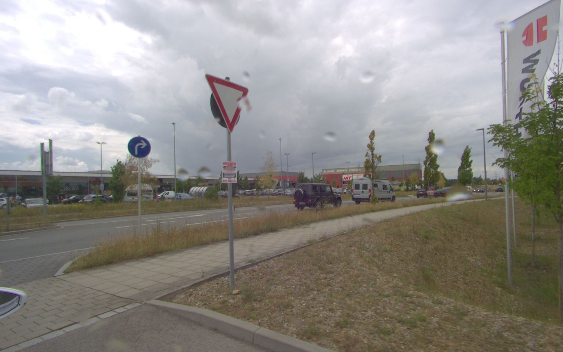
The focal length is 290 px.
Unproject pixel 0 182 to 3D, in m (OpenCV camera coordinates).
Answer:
(-54.40, 0.24, 55.60)

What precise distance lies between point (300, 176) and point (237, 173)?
14.4 m

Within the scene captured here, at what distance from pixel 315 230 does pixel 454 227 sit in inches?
270

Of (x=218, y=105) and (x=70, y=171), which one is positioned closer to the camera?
(x=218, y=105)

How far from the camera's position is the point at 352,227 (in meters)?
10.3

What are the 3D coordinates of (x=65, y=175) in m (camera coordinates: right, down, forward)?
(-49.11, -1.22, 65.25)

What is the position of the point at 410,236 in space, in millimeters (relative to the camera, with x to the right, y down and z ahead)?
(4029, 1657, 9055)

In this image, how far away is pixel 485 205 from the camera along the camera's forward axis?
25182 mm

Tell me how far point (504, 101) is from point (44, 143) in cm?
2424

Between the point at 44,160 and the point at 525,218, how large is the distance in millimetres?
37939

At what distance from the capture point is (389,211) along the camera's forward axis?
735 inches

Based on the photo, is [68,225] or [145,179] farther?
[145,179]

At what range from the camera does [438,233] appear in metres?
10.6

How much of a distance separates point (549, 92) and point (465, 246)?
726cm

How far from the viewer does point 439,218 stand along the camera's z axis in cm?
1321

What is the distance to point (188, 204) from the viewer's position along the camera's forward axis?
2615 cm

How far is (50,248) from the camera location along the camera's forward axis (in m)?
8.47

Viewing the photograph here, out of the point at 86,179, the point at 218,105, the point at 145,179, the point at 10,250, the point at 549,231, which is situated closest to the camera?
the point at 218,105

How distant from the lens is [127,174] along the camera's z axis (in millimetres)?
28521

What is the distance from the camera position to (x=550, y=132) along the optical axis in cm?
569

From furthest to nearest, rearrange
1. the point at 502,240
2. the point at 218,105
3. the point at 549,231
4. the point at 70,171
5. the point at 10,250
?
1. the point at 70,171
2. the point at 549,231
3. the point at 502,240
4. the point at 10,250
5. the point at 218,105

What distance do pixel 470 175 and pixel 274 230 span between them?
36476 mm

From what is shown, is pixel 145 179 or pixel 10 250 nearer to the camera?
pixel 10 250
